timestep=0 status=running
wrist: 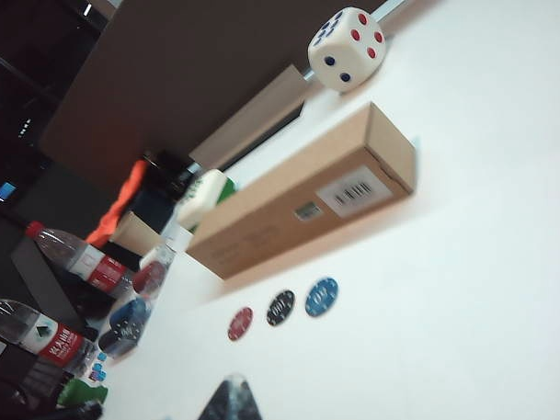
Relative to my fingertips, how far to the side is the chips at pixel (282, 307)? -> Should be 12 millimetres right.
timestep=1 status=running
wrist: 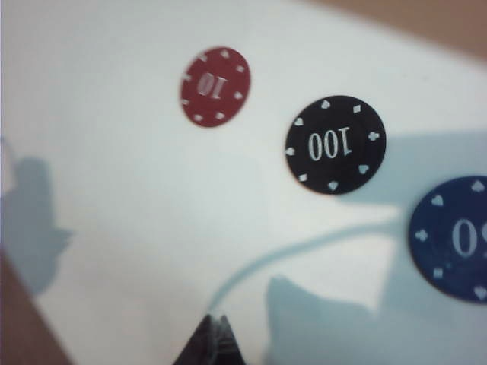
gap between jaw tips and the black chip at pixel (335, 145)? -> 76 millimetres in a straight line.
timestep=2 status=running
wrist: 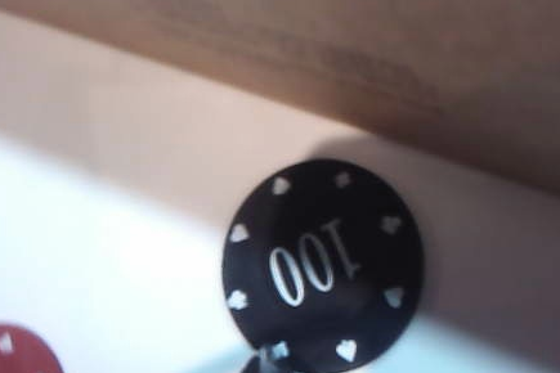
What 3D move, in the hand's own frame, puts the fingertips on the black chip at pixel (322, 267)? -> 9 millimetres right, 5 millimetres up and 16 millimetres forward from the fingertips.
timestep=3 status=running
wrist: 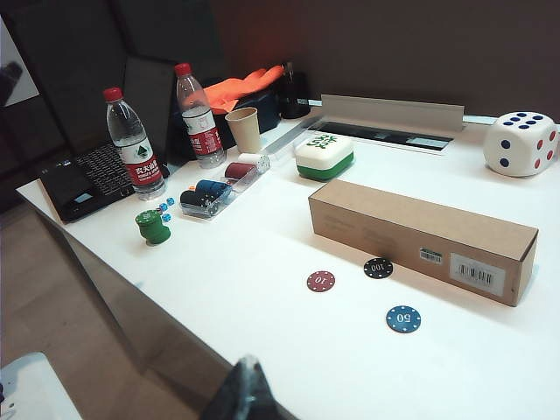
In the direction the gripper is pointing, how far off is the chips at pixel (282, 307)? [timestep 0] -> 243 millimetres.
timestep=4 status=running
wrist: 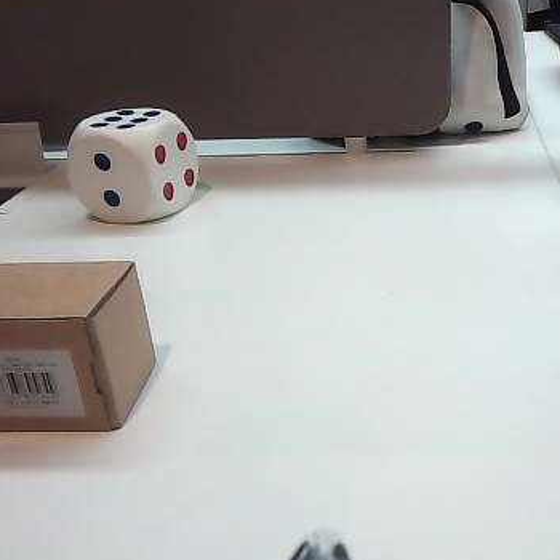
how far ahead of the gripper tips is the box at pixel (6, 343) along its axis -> About 216 millimetres.
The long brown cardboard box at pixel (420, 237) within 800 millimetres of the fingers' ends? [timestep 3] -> Yep
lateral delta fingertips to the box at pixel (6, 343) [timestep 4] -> Estimate: 182 millimetres left.
